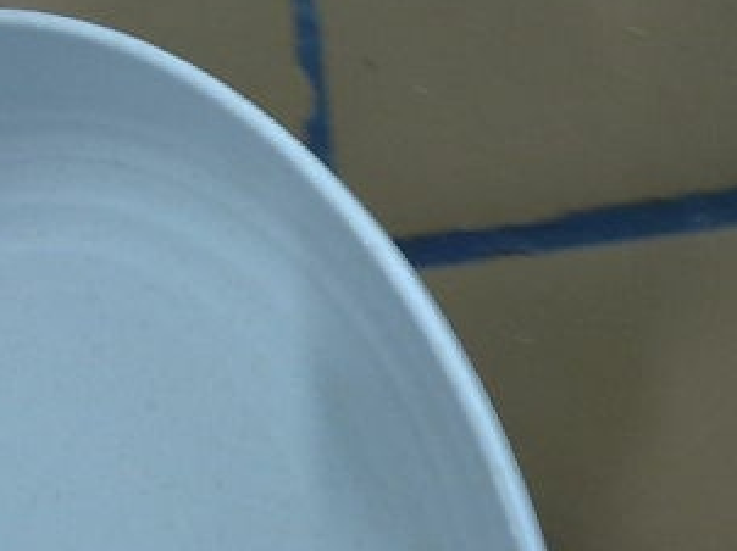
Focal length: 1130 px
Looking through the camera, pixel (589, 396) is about 32.4 cm away.
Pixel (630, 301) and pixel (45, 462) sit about 17.0 cm from each other.
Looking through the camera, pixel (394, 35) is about 35.5 cm away.
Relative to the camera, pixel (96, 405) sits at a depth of 20.4 cm.
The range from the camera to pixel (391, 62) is 35.6 cm.
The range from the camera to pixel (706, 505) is 30.7 cm.
